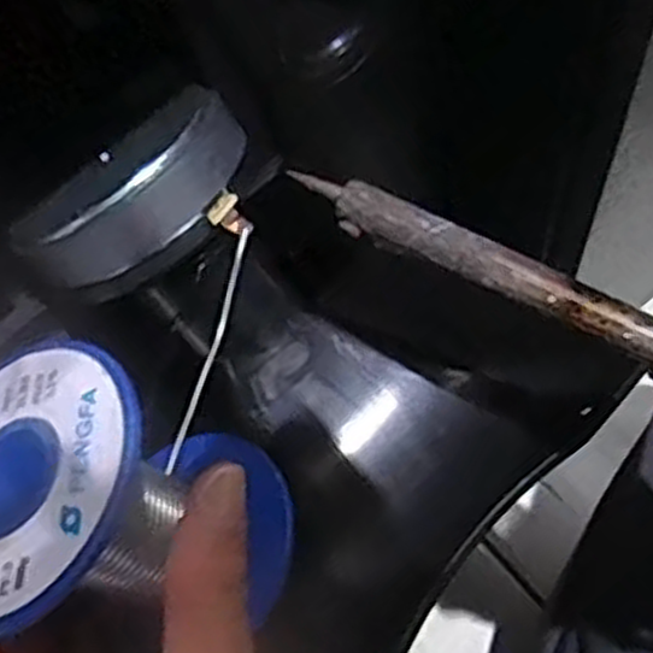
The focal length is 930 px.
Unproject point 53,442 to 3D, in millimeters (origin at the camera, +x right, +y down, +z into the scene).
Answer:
(-57, 24, 200)

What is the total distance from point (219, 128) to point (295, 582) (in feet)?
0.478

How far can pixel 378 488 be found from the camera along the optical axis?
318mm

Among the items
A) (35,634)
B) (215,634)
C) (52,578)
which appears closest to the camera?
(52,578)

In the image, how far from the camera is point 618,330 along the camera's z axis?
0.235 meters

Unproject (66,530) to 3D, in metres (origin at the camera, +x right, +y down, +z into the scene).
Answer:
(-0.051, 0.040, 0.187)

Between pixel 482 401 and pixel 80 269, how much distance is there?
143mm

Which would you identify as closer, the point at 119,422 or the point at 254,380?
the point at 119,422

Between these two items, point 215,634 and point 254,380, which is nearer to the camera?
point 215,634

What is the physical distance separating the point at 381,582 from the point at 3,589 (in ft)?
0.471

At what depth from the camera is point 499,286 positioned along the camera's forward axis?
243mm

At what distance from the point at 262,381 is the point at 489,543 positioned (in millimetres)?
382

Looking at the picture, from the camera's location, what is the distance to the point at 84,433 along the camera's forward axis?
7.76 inches

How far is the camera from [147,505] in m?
0.219

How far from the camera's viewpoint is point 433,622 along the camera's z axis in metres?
0.640

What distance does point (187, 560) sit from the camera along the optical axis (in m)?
0.215

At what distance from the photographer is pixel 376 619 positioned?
0.295 metres

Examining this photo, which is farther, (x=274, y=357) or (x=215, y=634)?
(x=274, y=357)

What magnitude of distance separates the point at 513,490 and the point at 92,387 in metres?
0.162

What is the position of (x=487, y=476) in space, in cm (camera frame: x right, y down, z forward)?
(5.5, 5.1, 31.2)

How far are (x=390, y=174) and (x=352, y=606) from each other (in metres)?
0.199

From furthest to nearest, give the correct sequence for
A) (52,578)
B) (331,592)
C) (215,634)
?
(331,592), (215,634), (52,578)

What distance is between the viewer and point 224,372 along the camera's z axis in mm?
320
